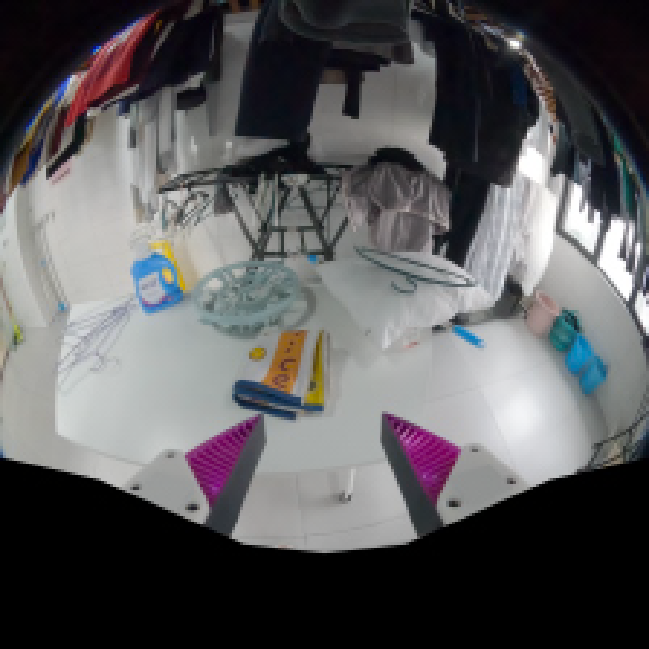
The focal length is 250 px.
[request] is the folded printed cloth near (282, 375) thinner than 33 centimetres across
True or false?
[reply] true
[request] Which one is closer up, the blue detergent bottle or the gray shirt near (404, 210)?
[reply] the blue detergent bottle
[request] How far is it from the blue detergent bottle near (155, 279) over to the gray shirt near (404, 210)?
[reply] roughly 108.8 centimetres
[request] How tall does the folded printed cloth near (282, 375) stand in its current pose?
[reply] roughly 3.8 centimetres
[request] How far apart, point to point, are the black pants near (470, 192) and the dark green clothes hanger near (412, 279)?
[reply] roughly 96.2 centimetres
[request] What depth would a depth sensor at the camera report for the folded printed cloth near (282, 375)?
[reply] roughly 53.3 centimetres
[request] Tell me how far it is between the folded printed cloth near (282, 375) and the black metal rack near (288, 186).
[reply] roughly 94.7 centimetres
